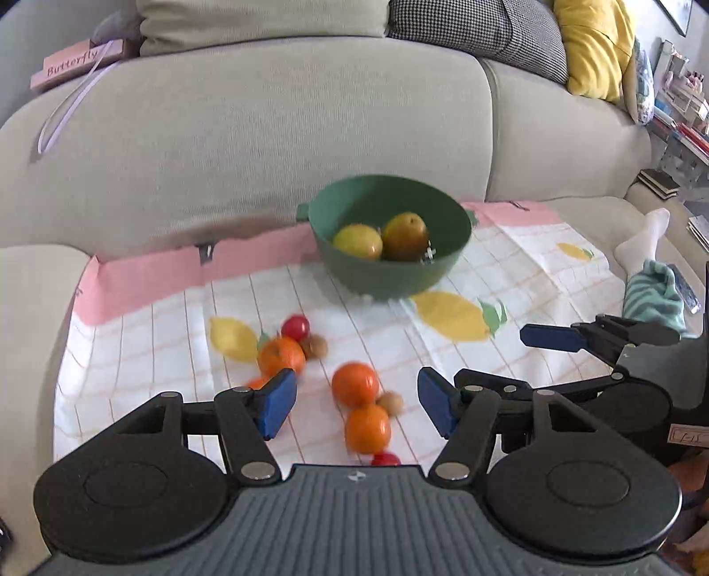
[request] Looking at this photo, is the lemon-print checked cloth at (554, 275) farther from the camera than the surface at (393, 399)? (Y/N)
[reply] Y
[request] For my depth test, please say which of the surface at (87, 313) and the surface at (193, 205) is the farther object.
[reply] The surface at (193, 205) is further away.
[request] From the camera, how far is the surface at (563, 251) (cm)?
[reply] Approximately 50.1 cm.
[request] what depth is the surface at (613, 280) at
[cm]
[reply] 47.1 cm.
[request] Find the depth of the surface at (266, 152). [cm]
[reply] The depth is 42.7 cm.
